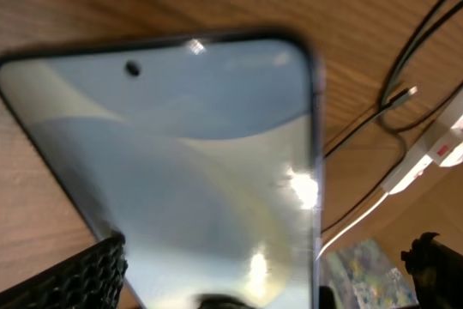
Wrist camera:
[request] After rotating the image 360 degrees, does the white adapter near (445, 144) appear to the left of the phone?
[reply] No
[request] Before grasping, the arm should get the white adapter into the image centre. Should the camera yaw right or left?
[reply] Right
